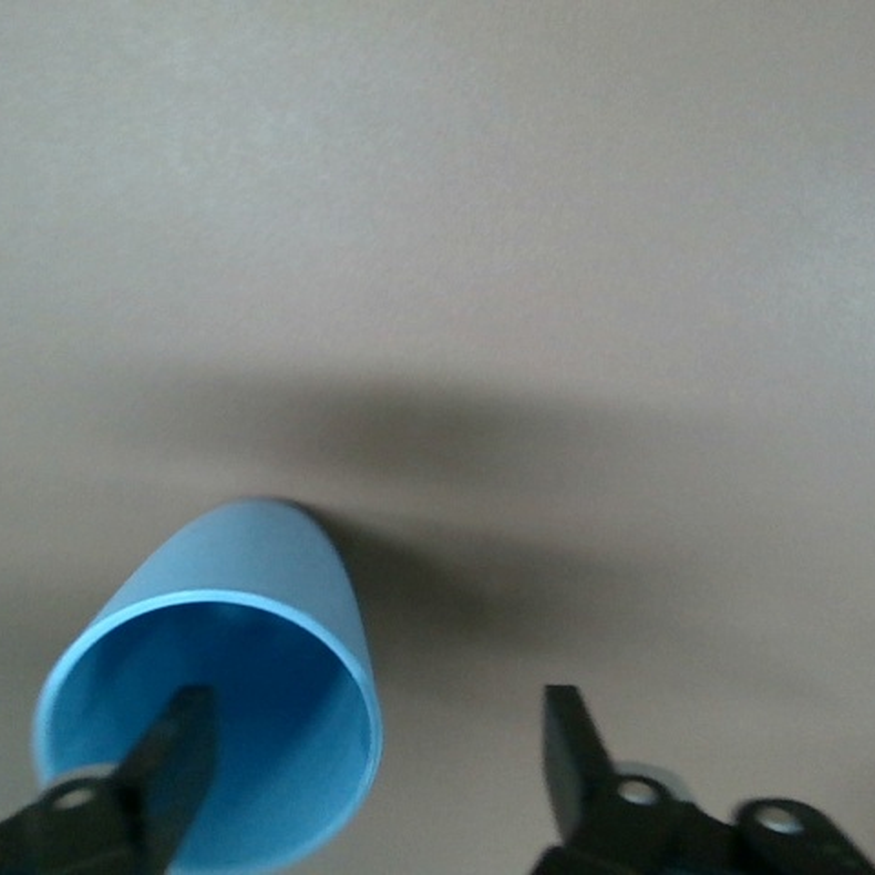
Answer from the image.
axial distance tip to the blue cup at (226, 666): 7 centimeters.
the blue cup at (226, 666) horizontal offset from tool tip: Left: 6 centimeters.
